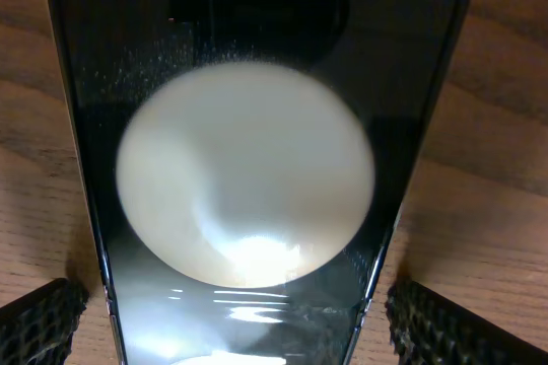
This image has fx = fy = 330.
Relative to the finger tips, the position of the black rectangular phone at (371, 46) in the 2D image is higher.
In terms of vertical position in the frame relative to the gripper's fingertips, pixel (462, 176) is further up.
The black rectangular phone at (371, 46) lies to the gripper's right.
